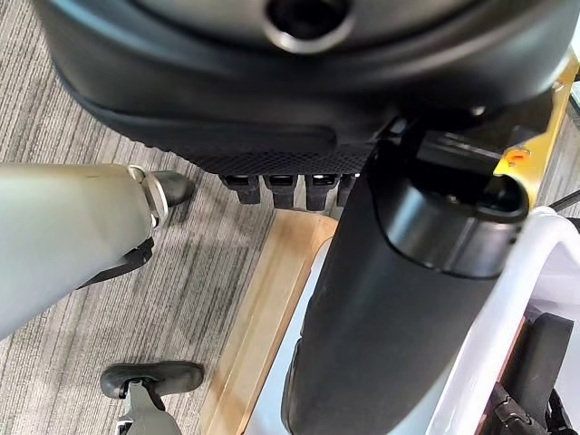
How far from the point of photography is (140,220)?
226mm

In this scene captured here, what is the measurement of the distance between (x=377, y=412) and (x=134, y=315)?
1.958 ft

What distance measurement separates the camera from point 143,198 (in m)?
0.24

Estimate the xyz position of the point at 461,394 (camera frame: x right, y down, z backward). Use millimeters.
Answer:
(114, 117, -197)

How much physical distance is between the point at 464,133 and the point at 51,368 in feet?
2.38

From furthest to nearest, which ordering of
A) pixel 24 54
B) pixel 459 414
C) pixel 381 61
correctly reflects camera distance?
1. pixel 24 54
2. pixel 459 414
3. pixel 381 61

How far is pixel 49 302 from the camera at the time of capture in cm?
13.8

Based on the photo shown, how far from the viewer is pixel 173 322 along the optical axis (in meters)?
0.56

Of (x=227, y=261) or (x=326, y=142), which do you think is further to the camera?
(x=227, y=261)

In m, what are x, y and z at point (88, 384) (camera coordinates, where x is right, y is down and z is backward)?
(-0.417, 0.296, -0.526)

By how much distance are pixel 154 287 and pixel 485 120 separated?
603 millimetres

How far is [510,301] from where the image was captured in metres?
0.19

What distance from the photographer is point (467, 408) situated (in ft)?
0.62

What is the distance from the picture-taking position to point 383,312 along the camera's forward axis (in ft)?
0.17

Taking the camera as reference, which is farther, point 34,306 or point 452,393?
point 452,393

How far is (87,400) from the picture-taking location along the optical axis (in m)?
0.53

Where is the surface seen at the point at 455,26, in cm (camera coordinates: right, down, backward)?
(2.2, -2.9, -3.9)

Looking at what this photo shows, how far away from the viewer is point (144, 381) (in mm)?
539

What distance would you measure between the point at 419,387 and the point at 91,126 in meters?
0.61

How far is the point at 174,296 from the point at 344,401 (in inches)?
22.34

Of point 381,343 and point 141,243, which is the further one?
point 141,243

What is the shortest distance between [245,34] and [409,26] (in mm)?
24

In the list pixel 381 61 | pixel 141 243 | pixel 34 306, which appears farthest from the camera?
pixel 141 243
